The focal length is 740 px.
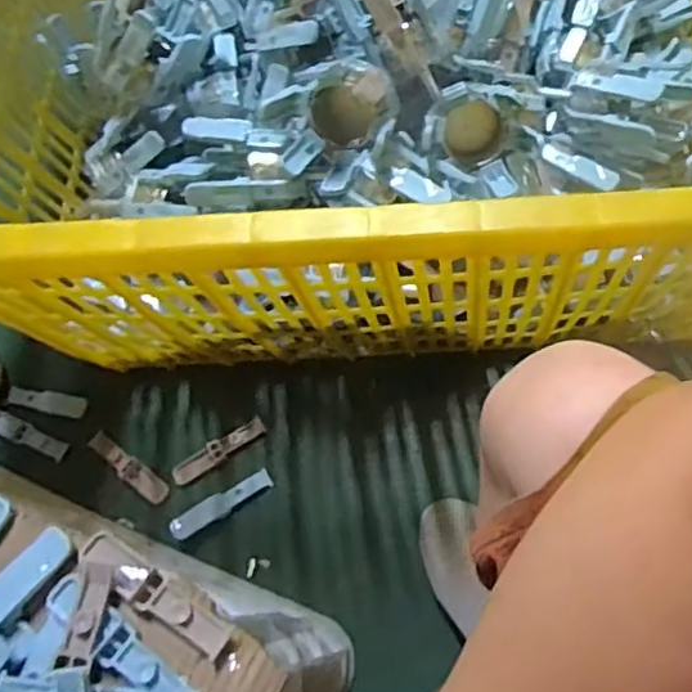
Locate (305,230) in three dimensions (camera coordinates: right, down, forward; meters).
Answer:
(-0.020, -0.068, 0.418)

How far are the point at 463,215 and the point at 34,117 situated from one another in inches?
21.86

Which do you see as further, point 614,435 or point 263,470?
point 263,470

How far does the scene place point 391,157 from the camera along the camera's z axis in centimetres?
62.6

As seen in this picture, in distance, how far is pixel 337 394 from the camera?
2.650 ft

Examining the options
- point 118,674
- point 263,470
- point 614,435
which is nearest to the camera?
point 614,435

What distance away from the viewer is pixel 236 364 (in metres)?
0.82

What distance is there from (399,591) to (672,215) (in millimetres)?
490

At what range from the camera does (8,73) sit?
743 mm

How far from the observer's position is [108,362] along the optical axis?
2.613ft

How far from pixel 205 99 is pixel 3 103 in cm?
18.5

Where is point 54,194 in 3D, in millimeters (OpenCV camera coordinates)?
(-298, -165, 809)

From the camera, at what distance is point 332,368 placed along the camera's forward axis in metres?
0.81

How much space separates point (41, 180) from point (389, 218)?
0.51m

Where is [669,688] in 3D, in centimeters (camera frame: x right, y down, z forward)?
(11.3, 11.6, 25.9)

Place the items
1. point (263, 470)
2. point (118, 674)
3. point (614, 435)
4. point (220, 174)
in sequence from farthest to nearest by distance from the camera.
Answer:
point (263, 470) → point (220, 174) → point (118, 674) → point (614, 435)

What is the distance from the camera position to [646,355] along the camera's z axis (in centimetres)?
75.5

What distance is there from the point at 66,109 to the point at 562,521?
29.52 inches

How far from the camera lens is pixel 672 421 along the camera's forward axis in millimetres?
252

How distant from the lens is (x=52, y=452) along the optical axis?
0.82 m

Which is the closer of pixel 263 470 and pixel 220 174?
pixel 220 174

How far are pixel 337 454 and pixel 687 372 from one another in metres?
0.38
